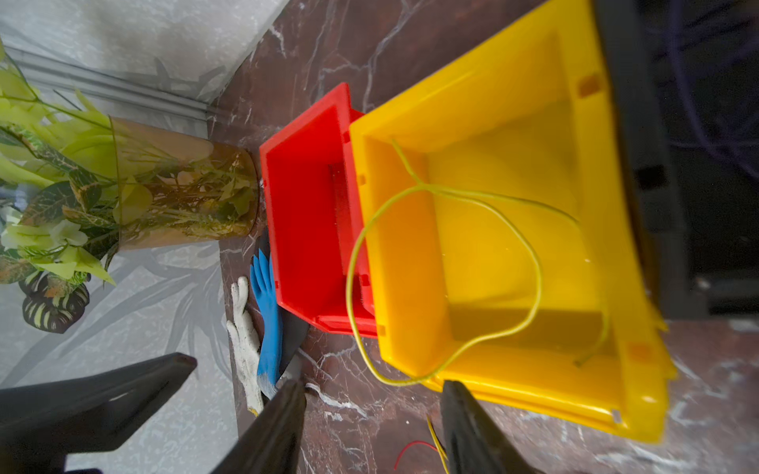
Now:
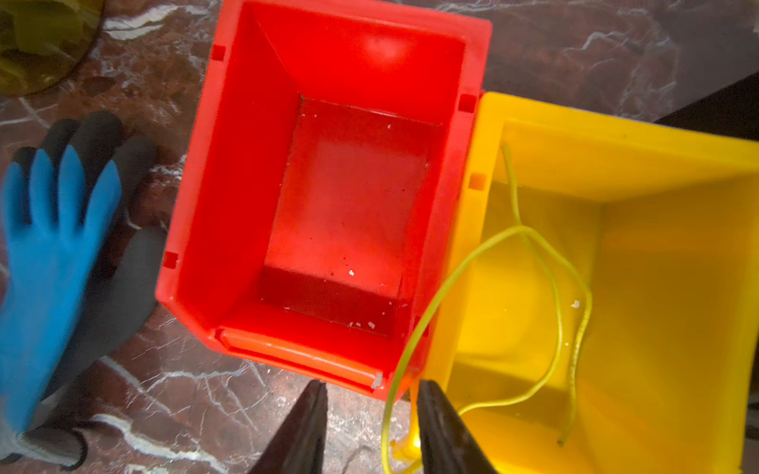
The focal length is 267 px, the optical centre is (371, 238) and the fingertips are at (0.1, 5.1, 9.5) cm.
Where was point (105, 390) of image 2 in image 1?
[306, 369]
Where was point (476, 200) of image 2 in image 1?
[365, 190]
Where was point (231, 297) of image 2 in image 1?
[322, 298]
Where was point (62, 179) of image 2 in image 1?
[260, 265]
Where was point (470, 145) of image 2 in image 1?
[354, 160]
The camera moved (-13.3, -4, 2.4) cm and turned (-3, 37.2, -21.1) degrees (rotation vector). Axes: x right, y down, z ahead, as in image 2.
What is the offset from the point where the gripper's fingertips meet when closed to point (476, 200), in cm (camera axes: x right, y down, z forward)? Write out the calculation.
Same point in image 1: (365, 190)
Lens distortion: small
With the camera's turn undone = (365, 190) rotated by (3, -37.2, 21.1) degrees = (192, 125)
Shift in x = 192 − 476 = -284 px
Pixels from centre = 192 − 371 = -179 px
Depth = (focal length × move right − pixels from centre × move ahead) ÷ shift = (267 × (-13.3) − (-179) × 2.4) ÷ (-284) = (-3551.1 − (-429.6)) ÷ (-284) = -3121.5 ÷ (-284) = 11.0 cm
Right of the camera = (x − centre x) × depth ÷ focal length = (476 − 371) × 11.0 ÷ 267 = 4.3 cm
Down from the camera = (y − centre y) × depth ÷ focal length = (200 − 238) × 11.0 ÷ 267 = -1.6 cm
From the fingertips = (right, down, depth) − fingertips = (4.3, -1.6, 11.0) − (0.1, 5.1, 9.5) = (4.2, -6.7, 1.5) cm
Would closing now pinch that exact spot? no
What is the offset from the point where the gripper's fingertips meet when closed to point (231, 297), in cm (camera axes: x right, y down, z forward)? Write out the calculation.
Same point in image 1: (322, 298)
Lens distortion: small
With the camera's turn undone = (322, 298) rotated by (3, -37.2, 21.1) degrees = (56, 234)
Shift in x = 56 − 231 = -175 px
Pixels from centre = 56 − 371 = -315 px
Depth = (focal length × move right − pixels from centre × move ahead) ÷ shift = (267 × (-13.3) − (-315) × 2.4) ÷ (-175) = (-3551.1 − (-756)) ÷ (-175) = -2795.1 ÷ (-175) = 16.0 cm
Right of the camera ≈ -8.4 cm
Down from the camera ≈ 3.2 cm
From the fingertips = (right, down, depth) − fingertips = (-8.4, 3.2, 16.0) − (0.1, 5.1, 9.5) = (-8.5, -1.9, 6.5) cm
Would closing now pinch that exact spot? no
